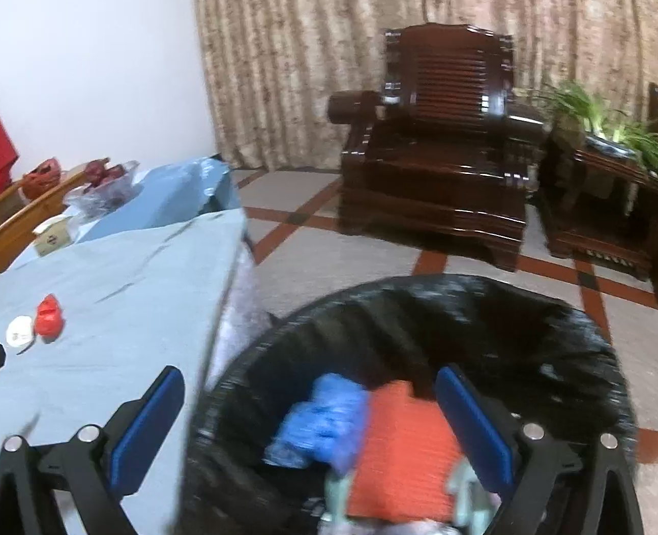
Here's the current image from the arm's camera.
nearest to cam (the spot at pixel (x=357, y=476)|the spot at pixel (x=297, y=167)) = spot at pixel (x=357, y=476)
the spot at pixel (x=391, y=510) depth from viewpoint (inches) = 8
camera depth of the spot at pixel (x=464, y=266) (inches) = 46
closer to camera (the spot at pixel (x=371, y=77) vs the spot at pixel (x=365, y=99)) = spot at pixel (x=365, y=99)
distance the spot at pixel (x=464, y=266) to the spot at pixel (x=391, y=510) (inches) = 43
